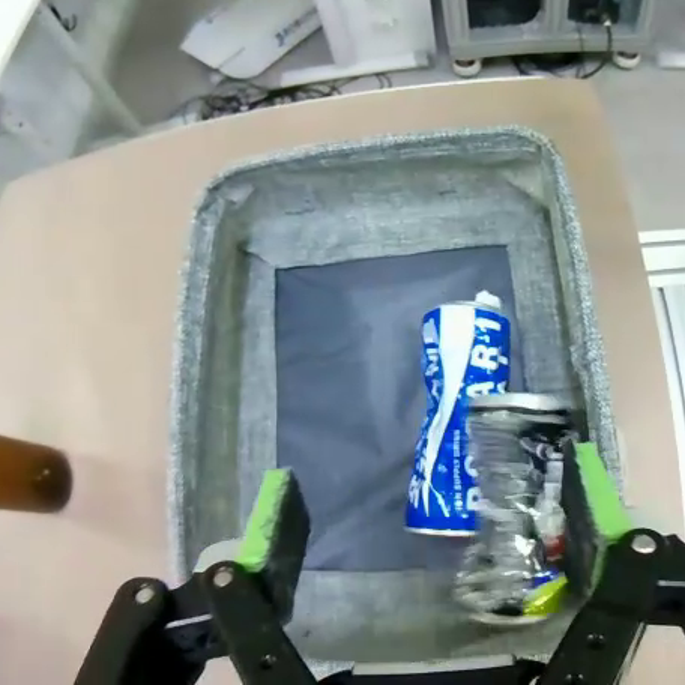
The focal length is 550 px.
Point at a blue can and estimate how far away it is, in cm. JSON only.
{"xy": [464, 332], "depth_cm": 29.7}
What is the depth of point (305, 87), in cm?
154.6
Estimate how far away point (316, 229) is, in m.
0.370
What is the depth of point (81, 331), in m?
0.390
